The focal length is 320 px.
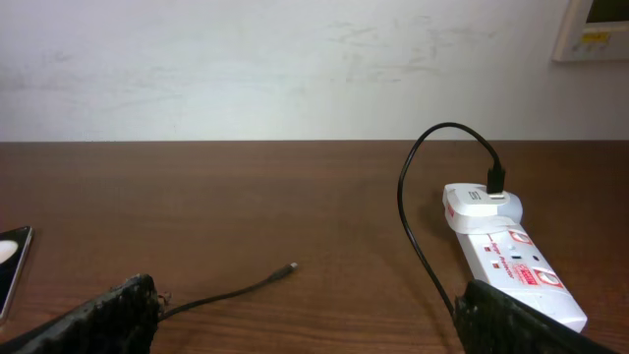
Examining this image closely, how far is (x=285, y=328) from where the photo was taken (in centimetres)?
27.7

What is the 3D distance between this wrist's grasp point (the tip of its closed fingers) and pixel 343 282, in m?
0.237

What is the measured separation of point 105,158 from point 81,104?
14.3 cm

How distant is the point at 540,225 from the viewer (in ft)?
1.246

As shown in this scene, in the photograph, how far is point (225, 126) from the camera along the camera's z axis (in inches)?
25.29

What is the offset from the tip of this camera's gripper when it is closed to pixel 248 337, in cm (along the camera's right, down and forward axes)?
(-5.4, 10.3, 17.6)

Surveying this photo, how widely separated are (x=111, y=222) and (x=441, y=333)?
41.7cm

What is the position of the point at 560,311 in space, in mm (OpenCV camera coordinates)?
(198, 108, 252)

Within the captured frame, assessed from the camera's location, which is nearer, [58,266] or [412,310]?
[412,310]

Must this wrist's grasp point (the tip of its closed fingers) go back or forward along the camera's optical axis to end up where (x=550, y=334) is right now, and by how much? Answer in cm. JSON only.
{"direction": "back", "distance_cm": 3.3}

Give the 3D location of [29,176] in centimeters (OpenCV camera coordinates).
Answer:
(-49.9, 0.1, 55.9)

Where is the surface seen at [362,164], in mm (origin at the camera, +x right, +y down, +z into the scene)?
(85, -19, 535)

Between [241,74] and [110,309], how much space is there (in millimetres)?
565

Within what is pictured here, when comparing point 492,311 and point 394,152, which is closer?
point 492,311

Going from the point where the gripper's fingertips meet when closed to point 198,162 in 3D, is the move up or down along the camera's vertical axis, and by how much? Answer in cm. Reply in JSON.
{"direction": "up", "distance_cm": 5.9}

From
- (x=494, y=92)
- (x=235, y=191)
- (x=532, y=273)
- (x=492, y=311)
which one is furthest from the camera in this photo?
(x=494, y=92)

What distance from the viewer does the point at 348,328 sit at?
10.78 inches

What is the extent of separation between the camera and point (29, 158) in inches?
24.74

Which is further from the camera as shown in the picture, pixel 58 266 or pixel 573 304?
pixel 58 266

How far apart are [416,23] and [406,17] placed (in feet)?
0.062

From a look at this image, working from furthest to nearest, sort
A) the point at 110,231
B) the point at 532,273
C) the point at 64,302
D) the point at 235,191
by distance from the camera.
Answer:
the point at 235,191, the point at 110,231, the point at 64,302, the point at 532,273

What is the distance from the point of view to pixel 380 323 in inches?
10.91

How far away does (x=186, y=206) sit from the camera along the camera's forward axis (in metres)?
0.451

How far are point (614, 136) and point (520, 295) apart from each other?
20.22 inches

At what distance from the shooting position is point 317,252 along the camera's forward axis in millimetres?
359

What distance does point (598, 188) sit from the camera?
1.455ft

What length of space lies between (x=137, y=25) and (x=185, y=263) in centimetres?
45.5
